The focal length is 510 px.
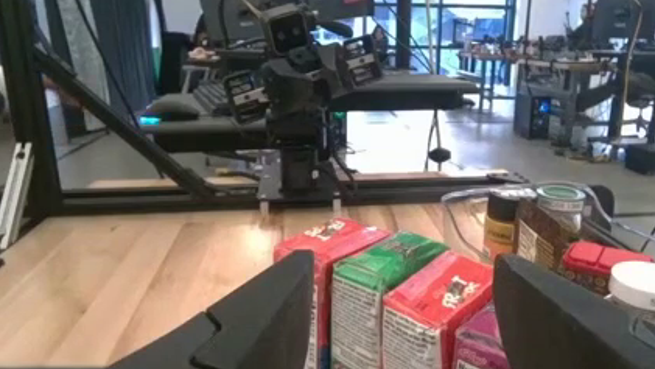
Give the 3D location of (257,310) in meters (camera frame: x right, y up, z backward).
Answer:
(-0.010, -0.019, -0.077)

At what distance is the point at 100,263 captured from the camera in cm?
59.5

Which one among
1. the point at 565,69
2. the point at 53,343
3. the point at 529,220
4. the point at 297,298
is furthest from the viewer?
the point at 565,69

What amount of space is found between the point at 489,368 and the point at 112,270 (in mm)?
471

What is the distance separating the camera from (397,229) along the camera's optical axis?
679 mm

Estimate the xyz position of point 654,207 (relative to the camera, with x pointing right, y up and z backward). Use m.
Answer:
(2.115, -0.152, -3.088)

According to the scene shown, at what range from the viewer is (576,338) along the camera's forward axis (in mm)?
70

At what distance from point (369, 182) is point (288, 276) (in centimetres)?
74.0

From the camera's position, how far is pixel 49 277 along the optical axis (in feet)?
1.850

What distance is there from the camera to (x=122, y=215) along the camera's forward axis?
757 millimetres

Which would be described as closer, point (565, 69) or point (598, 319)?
point (598, 319)

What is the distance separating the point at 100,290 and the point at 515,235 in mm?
417

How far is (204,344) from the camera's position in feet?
0.216

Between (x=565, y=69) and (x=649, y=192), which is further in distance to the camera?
(x=565, y=69)

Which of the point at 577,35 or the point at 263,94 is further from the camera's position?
the point at 577,35

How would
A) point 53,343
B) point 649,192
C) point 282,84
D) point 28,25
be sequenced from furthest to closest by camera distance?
point 649,192 → point 28,25 → point 282,84 → point 53,343

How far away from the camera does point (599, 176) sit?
374.8 centimetres

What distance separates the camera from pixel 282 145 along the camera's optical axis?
75.8 cm

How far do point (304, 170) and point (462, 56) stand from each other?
190.93 inches

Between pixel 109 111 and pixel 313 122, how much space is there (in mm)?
284

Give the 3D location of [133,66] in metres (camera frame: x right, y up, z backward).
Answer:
(-1.984, 1.215, -5.326)

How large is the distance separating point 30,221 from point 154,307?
33.8 cm

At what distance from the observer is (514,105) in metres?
5.323
